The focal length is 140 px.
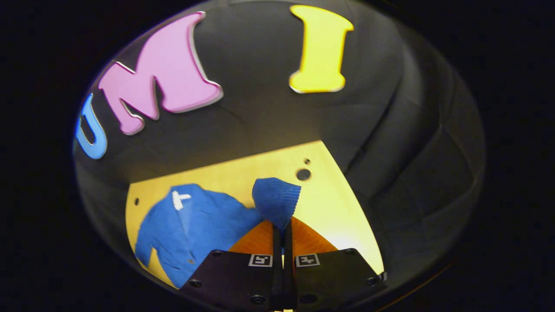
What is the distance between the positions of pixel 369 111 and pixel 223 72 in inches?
20.00

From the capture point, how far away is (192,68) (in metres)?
0.17

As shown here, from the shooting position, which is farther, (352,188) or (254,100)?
(352,188)

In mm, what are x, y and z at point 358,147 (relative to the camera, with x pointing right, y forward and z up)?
(443, 679, 72)

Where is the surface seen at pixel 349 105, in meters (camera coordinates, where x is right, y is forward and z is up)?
(0.234, 0.381, 0.202)

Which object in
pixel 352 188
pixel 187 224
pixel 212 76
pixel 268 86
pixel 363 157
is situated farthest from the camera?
pixel 352 188

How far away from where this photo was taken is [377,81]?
296 mm

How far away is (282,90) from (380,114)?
1.531 ft

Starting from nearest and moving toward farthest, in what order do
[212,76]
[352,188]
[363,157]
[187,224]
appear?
1. [212,76]
2. [187,224]
3. [363,157]
4. [352,188]

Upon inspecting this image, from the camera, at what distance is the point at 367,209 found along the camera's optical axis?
0.77 m

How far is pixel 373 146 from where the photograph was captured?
0.62m

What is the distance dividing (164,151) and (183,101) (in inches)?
9.74

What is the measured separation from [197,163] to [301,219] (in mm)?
443

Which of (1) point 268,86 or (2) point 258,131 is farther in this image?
(2) point 258,131

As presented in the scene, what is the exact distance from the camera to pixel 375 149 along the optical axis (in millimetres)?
618

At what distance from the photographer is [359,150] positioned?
71.1 cm

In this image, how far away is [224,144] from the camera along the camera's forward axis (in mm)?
422

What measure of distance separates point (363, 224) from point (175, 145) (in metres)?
0.65

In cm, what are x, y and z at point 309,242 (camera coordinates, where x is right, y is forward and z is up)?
(2.3, 8.3, -6.8)

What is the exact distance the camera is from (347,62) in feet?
0.76

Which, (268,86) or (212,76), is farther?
(268,86)

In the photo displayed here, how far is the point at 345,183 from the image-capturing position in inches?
17.01

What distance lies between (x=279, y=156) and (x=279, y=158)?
0.45 inches
